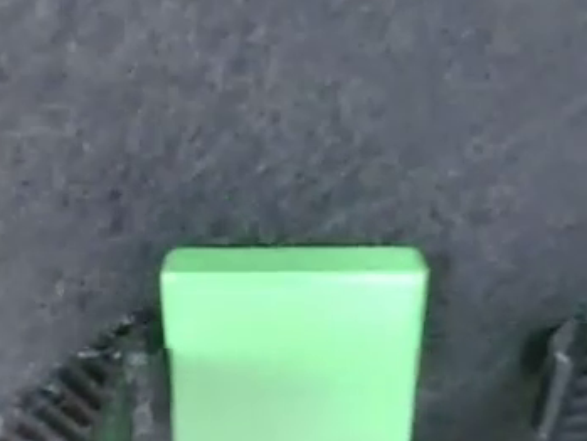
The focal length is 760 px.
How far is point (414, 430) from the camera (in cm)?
13.5
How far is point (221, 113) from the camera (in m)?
0.11
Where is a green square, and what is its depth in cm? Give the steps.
Position in the image: (293, 361)
Opposite edges: (169, 361), (419, 361)
Apparent size = 419 − 169 = 250 px
Actual size ≈ 3.9 cm
Depth = focal length × actual size ÷ apparent size = 760 × 3.9 ÷ 250 = 11.9 cm
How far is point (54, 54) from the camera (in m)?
0.11
